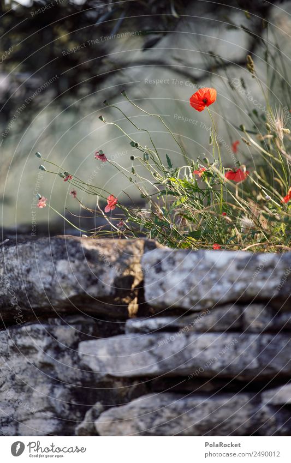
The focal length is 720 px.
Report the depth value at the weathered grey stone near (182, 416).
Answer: roughly 137 cm
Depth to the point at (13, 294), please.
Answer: roughly 144 cm
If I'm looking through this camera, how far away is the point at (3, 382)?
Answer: roughly 146 cm
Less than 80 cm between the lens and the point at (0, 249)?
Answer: no
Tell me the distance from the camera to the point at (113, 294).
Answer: roughly 139 cm
